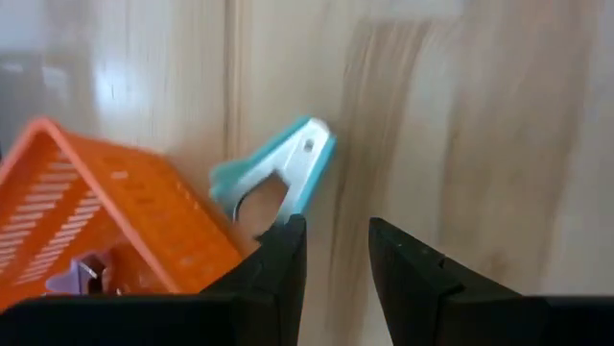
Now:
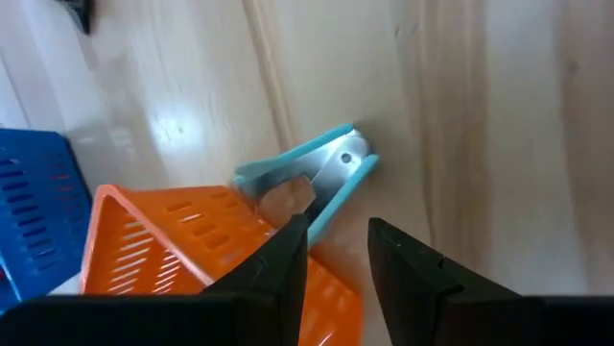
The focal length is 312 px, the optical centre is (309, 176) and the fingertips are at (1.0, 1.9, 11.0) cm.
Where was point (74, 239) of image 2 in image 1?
out of view
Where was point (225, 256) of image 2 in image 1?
[152, 214]
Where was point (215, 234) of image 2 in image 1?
[145, 195]
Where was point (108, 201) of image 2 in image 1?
[40, 134]
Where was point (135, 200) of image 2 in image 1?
[72, 142]
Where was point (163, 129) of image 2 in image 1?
[109, 83]
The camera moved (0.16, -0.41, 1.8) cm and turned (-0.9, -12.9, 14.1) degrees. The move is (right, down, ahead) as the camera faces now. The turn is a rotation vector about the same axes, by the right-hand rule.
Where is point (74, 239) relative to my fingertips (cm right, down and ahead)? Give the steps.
Same point in image 1: out of view, so can't triangulate
Depth by eye ≈ 20.0 cm
Right of the camera ≈ -15.3 cm
Down from the camera ≈ 4.1 cm
From the fingertips = (right, down, depth) - fingertips = (-15.3, 4.1, 20.0) - (1.0, 1.9, 11.0) = (-16.3, 2.2, 9.0) cm
Between the fingers? no
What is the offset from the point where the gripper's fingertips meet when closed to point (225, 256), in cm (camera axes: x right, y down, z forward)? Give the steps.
Same point in image 1: (152, 214)
Lens distortion: small
With the camera's turn undone = (152, 214) rotated by (0.9, 12.9, -14.1) degrees = (244, 232)
Shift in y = 232 - 256 = -24 px
Pixels from centre = 232 - 176 = 56 px
Depth = (focal length · move down - pixels from centre · move ahead) / shift = (312 · (-0.41) - 56 · 1.8) / (-24) = (-127.92 - 100.8) / (-24) = -228.72 / (-24) = 9.5 cm
Right of the camera = (x - centre x) · depth / focal length = (225 - 309) · 9.5 / 312 = -2.6 cm
Down from the camera = (y - centre y) · depth / focal length = (256 - 176) · 9.5 / 312 = 2.4 cm
From the fingertips = (right, down, depth) - fingertips = (-2.6, 2.4, 9.5) - (1.0, 1.9, 11.0) = (-3.6, 0.5, -1.5) cm
Between the fingers? maybe
